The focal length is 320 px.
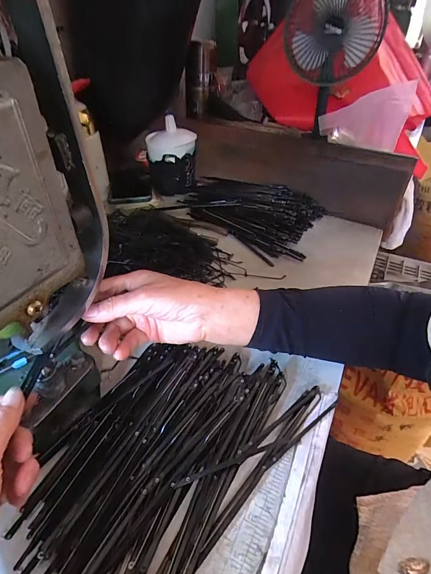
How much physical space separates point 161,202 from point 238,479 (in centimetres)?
46.4

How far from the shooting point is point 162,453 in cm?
25.7

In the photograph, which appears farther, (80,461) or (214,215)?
(214,215)

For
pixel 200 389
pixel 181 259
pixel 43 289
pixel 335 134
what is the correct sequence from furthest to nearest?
pixel 335 134 → pixel 181 259 → pixel 200 389 → pixel 43 289

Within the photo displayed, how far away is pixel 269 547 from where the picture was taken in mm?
227

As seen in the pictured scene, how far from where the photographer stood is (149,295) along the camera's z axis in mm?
277

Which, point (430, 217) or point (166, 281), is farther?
point (430, 217)

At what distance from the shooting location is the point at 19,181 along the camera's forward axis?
16.0cm

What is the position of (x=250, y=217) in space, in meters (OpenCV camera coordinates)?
(0.058, -0.115, 0.536)

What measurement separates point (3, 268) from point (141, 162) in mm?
544

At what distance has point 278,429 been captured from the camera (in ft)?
0.94

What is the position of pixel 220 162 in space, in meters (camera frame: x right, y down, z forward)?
(0.010, -0.235, 0.612)

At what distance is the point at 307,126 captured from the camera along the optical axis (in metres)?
0.77

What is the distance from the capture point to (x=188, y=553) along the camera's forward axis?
0.22 metres

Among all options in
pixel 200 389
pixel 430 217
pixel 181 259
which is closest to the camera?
pixel 200 389

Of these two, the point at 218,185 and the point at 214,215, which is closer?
the point at 214,215

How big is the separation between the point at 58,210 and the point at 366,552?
1.214ft

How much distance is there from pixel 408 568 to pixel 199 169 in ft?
2.04

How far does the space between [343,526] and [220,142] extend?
59.2 cm

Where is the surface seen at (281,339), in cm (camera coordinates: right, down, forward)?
(6.3, 5.1, 31.3)

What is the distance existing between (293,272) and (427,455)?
861 millimetres

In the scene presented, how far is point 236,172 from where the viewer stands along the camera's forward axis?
616 millimetres

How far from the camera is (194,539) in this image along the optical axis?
227 mm
